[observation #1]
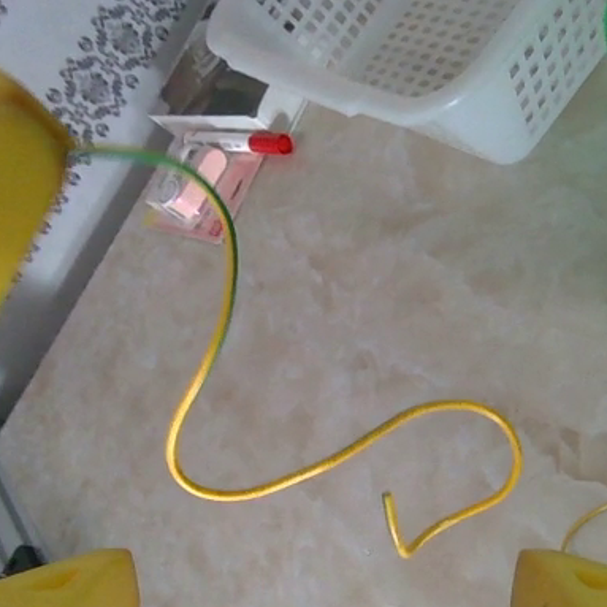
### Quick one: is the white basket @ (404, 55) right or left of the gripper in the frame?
right

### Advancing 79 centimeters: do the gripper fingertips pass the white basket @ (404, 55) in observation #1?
Yes

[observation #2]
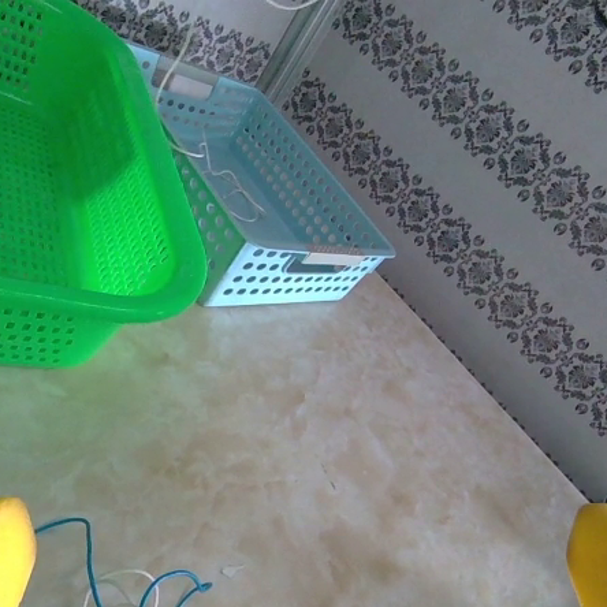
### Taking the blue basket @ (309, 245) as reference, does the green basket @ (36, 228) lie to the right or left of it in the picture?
left

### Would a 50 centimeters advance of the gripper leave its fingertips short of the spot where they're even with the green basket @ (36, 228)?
No

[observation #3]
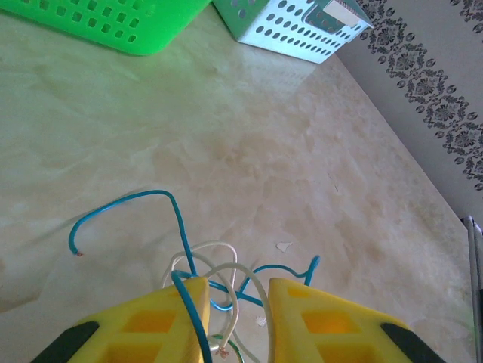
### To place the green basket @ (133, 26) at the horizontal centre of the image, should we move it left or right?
right

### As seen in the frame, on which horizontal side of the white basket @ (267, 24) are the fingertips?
left

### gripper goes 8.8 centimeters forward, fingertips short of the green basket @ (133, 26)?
Yes

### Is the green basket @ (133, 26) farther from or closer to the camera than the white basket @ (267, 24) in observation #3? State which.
closer

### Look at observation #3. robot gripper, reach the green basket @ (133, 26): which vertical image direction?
up

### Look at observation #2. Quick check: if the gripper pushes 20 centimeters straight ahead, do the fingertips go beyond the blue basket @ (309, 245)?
No

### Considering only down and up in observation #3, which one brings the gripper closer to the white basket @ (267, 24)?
up

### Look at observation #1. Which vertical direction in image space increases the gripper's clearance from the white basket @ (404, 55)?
down

